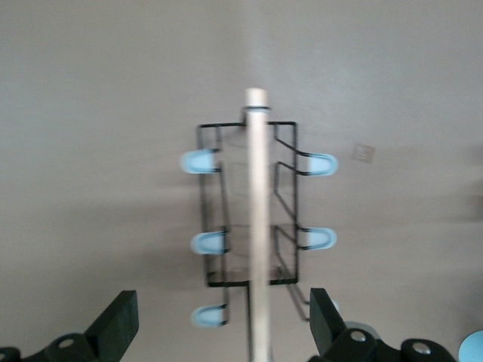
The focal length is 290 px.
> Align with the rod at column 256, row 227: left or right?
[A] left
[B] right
B
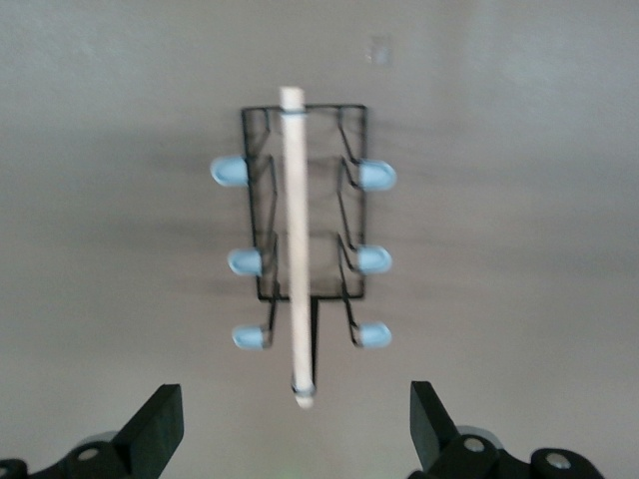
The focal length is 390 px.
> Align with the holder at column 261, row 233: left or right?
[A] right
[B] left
B
